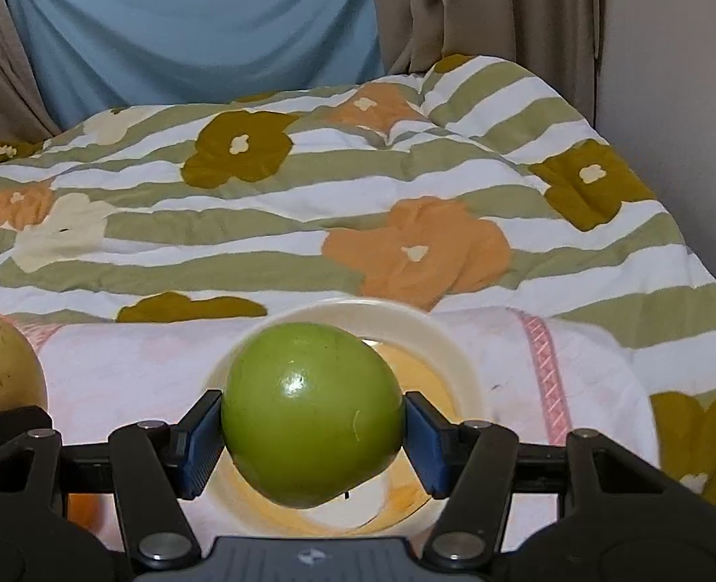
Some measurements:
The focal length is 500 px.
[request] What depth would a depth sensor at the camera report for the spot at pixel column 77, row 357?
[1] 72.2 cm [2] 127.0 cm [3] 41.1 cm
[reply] 3
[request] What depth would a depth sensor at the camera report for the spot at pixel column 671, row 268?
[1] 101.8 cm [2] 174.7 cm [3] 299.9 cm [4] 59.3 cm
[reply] 4
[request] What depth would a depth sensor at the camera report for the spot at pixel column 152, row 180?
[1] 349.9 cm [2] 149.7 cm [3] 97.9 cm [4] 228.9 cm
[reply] 3
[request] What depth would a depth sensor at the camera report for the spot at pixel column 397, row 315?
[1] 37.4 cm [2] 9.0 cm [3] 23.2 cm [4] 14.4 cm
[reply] 1
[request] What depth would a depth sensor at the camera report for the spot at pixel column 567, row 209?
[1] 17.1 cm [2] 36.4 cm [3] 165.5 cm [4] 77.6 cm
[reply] 4
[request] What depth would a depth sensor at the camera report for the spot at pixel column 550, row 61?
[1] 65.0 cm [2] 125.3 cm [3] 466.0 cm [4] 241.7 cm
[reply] 2
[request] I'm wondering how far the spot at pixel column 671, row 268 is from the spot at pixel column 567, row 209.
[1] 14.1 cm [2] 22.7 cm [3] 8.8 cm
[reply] 2
